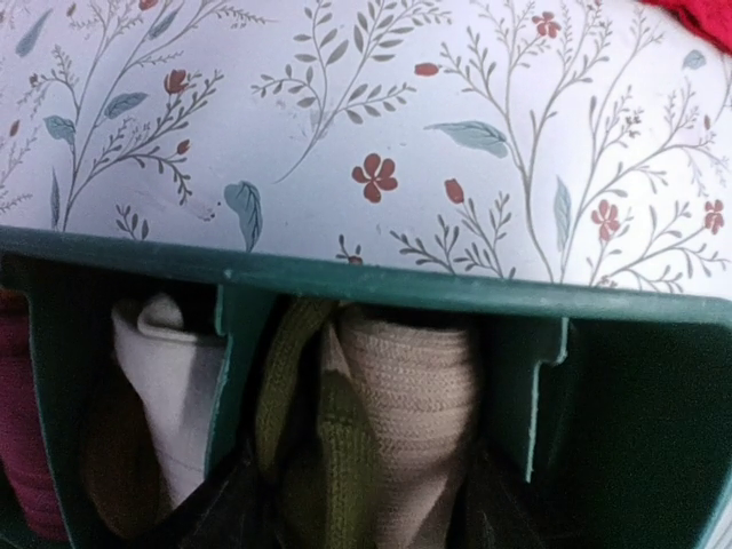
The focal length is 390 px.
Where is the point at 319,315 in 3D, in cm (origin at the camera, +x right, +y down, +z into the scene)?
(-1.0, 1.1, 9.1)

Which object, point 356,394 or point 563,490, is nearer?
point 356,394

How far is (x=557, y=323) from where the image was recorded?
2.50 inches

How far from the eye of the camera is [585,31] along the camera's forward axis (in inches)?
5.27

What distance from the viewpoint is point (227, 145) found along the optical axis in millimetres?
139

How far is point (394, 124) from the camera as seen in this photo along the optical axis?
138 mm

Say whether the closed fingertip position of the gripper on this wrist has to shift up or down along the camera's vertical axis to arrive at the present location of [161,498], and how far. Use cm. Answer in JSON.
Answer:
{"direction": "down", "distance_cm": 2.5}

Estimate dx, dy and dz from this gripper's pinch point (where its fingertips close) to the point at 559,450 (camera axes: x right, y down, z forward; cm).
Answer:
(8.1, 2.3, 4.2)

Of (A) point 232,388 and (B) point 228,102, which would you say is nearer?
(A) point 232,388

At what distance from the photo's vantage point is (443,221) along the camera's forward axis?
140 mm

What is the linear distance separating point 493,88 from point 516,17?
0.039 m

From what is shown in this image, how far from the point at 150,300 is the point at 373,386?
0.063 m

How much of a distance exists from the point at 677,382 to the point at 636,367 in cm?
2.0

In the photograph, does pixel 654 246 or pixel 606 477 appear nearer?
pixel 606 477

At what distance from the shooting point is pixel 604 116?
5.36 inches

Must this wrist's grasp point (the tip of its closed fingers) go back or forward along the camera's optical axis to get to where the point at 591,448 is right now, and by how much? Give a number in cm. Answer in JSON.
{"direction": "forward", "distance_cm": 2.5}

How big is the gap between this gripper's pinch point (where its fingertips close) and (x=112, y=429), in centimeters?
7.7

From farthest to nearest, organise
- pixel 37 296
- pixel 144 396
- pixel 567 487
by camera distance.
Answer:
pixel 567 487 → pixel 144 396 → pixel 37 296

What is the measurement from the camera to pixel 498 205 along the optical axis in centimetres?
13.9

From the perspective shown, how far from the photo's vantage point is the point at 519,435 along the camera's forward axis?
0.255 ft

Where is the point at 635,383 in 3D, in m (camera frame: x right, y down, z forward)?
(0.089, 0.037, 0.102)

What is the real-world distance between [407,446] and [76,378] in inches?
3.76

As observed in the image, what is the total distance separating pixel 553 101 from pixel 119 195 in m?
0.184

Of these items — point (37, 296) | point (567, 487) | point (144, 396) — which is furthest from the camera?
point (567, 487)

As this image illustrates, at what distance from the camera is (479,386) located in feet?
0.300

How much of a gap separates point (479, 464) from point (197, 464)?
3.12 inches

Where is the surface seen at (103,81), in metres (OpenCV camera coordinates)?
(-0.119, -0.086, 0.138)
